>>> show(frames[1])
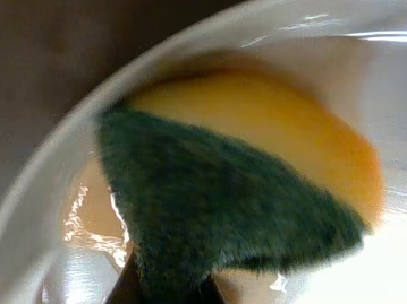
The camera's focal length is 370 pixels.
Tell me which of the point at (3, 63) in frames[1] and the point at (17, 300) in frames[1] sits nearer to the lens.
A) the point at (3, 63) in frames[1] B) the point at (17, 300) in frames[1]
A)
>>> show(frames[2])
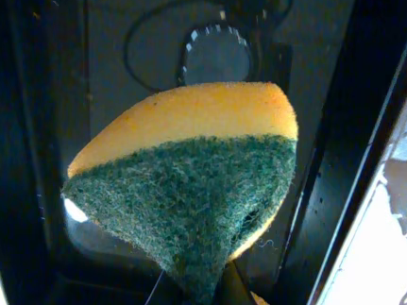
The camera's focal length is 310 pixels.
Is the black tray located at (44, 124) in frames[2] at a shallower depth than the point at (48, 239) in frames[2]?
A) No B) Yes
B)
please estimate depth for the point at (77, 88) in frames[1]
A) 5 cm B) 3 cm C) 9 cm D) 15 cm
C)
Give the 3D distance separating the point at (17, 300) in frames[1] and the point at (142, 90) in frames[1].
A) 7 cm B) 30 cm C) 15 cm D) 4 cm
A)
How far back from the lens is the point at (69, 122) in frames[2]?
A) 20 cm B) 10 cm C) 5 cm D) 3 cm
A)
